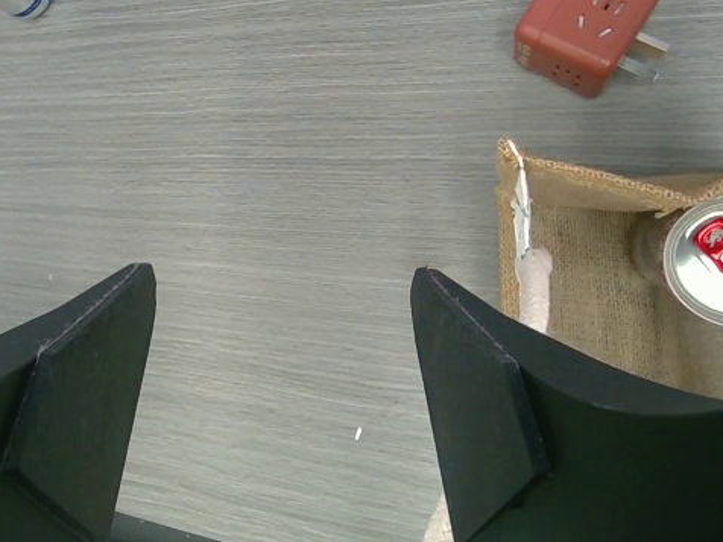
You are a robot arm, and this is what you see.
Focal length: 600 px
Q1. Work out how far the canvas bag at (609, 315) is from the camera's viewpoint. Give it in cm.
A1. About 35.0 cm.

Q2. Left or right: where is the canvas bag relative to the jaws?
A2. Looks like right.

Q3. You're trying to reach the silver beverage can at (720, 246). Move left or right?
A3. Right, judging by the image.

